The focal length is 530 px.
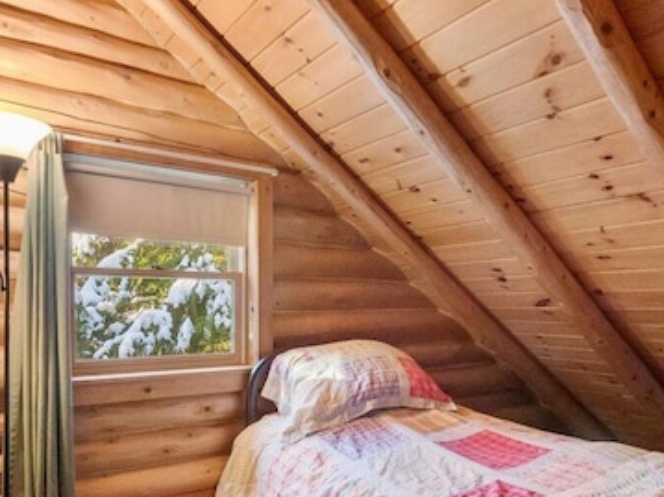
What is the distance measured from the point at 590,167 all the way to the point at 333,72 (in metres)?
1.00

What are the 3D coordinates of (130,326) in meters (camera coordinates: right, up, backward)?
(-0.95, -0.37, -2.46)

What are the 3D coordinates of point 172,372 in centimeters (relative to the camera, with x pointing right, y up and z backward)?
(-73, -57, -240)

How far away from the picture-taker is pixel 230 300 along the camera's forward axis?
273cm

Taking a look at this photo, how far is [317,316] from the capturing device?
2881mm

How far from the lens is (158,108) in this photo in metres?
2.43

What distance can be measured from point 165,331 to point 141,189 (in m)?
0.69

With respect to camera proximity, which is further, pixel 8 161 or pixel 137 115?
pixel 137 115

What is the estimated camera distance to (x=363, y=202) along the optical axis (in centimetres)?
265

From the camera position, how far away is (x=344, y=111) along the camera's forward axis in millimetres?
2263

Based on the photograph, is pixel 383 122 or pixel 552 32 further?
pixel 383 122

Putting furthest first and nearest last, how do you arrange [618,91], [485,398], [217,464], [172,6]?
[485,398]
[217,464]
[172,6]
[618,91]

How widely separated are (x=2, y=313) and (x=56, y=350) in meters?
0.27

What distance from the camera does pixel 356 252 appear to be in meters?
3.06

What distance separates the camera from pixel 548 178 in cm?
207

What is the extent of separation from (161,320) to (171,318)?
0.15 feet

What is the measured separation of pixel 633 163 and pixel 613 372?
1.50 metres

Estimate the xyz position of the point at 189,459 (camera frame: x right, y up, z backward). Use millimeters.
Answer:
(-666, -984, -2419)

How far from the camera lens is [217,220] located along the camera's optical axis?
262 cm

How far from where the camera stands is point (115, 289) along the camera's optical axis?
244cm

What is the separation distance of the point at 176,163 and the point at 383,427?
150cm

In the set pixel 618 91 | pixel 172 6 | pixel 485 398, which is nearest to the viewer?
pixel 618 91

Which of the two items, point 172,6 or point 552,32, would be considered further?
point 172,6
